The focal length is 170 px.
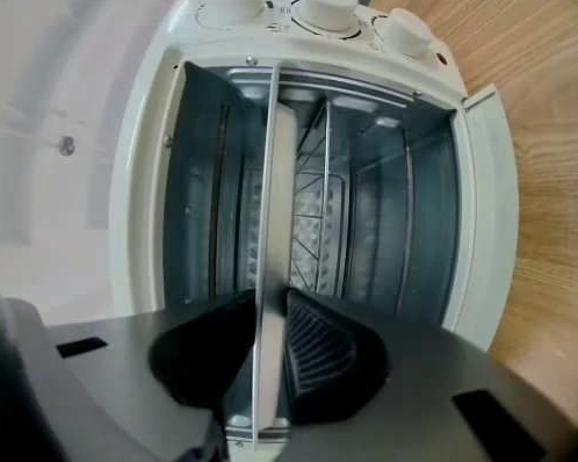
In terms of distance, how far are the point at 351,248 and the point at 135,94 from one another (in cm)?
35.7

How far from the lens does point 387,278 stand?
0.224 meters

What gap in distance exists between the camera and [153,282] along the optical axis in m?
0.079

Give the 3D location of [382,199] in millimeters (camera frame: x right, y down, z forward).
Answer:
(140, -44, 245)

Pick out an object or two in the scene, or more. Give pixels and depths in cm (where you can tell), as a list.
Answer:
- pale baking tray (276,182): 10.2 cm
- wire rack (313,223)

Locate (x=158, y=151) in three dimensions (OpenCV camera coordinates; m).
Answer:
(-0.068, -0.040, 0.071)

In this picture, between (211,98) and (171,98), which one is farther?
(211,98)

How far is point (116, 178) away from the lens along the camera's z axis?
6.3cm

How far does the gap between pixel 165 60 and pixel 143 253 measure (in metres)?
0.113

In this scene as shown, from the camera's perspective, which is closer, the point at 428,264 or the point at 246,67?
the point at 246,67

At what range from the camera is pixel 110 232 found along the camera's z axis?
6.6 centimetres

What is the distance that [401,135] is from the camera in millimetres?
153

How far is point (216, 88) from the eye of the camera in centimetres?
9.3

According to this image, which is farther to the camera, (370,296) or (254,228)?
(254,228)

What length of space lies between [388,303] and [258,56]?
0.283 meters

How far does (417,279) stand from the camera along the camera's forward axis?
166mm

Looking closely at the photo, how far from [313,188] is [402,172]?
0.159 metres

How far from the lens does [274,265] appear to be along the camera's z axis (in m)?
0.104
